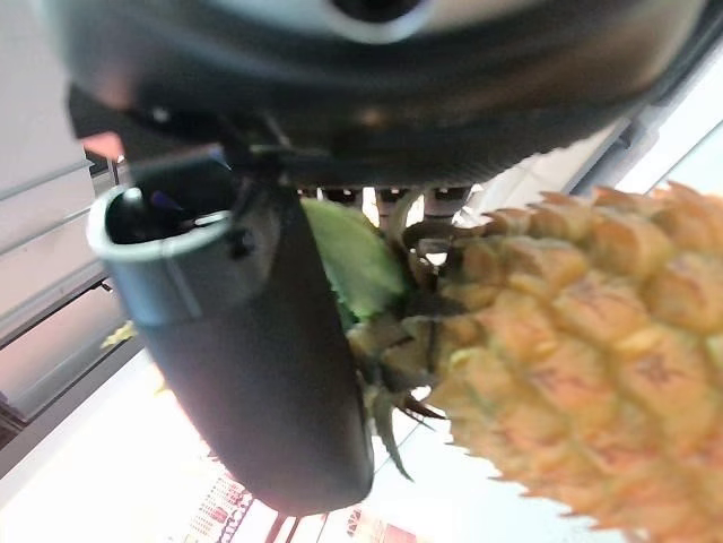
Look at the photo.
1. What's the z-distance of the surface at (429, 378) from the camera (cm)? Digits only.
8.8
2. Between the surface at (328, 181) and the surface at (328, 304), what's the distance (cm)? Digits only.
2.5
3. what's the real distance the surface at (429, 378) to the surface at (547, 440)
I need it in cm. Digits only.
2.9
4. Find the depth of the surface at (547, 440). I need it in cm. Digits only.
7.3
